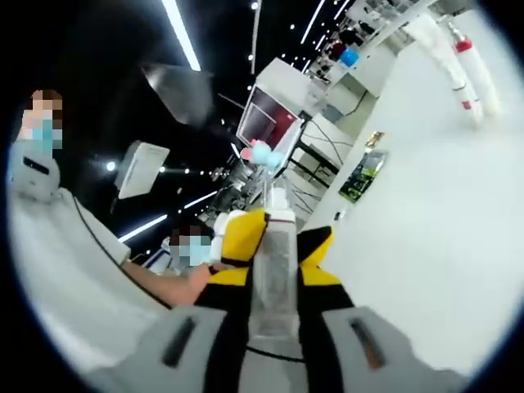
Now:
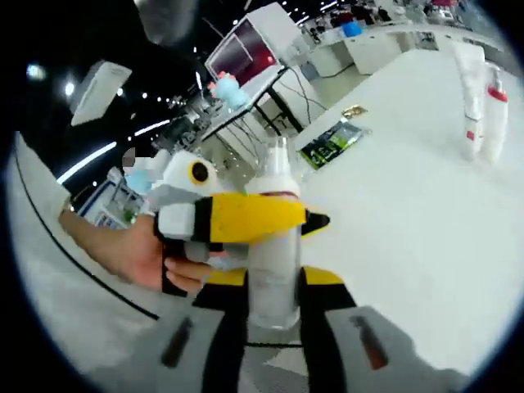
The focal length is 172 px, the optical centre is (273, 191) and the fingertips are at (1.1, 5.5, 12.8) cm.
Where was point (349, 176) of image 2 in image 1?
[382, 199]
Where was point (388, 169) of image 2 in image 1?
[413, 178]
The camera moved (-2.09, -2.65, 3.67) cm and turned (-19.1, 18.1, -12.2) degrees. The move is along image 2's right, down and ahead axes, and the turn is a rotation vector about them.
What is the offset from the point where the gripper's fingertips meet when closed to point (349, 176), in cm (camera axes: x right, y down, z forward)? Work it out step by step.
Same point in image 1: (382, 199)
Lens distortion: too large to triangulate
Depth ≈ 28.8 cm
Right of the camera ≈ 13.6 cm
Down from the camera ≈ -2.8 cm
From the fingertips = (right, down, depth) − fingertips = (13.6, -2.8, 28.8) − (1.1, 5.5, 12.8) = (12.5, -8.3, 16.0) cm
Would closing now pinch that exact spot? no
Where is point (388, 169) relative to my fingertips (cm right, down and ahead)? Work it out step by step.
Same point in image 1: (413, 178)
Lens distortion: too large to triangulate
Depth ≈ 24.1 cm
Right of the camera ≈ 19.3 cm
Down from the camera ≈ -3.8 cm
From the fingertips = (right, down, depth) − fingertips = (19.3, -3.8, 24.1) − (1.1, 5.5, 12.8) = (18.2, -9.3, 11.3) cm
Would closing now pinch that exact spot? no
